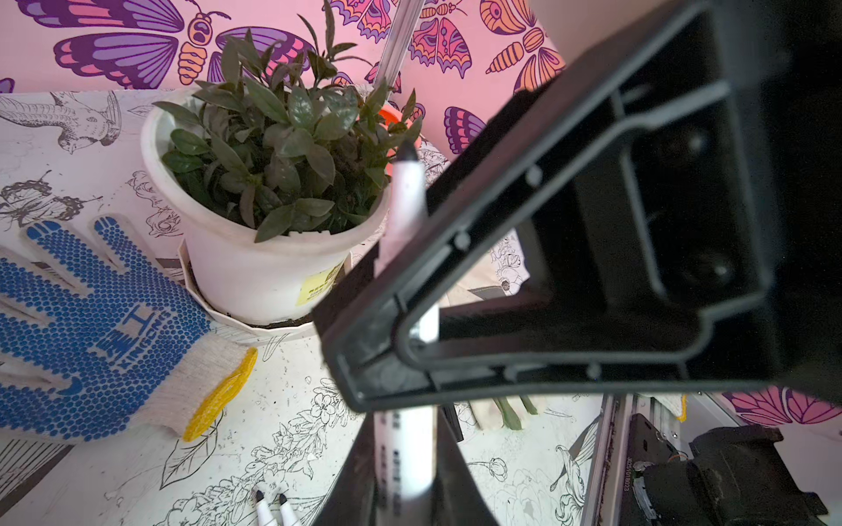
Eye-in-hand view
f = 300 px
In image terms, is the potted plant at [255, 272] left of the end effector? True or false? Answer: True
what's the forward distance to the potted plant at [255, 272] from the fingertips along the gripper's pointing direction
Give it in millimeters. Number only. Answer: 120
